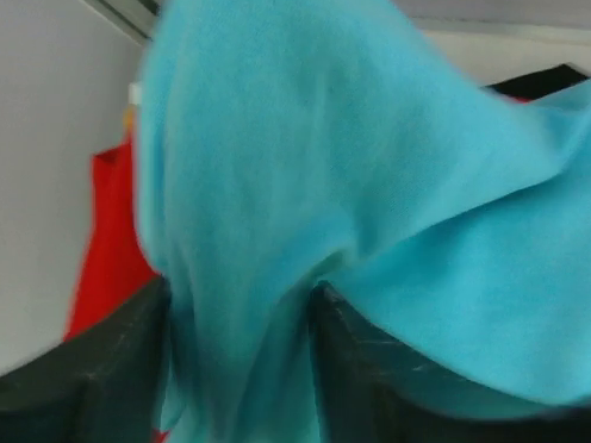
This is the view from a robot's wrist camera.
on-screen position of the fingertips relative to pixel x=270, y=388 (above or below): above
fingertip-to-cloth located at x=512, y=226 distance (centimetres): 8.3
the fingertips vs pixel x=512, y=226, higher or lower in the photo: lower
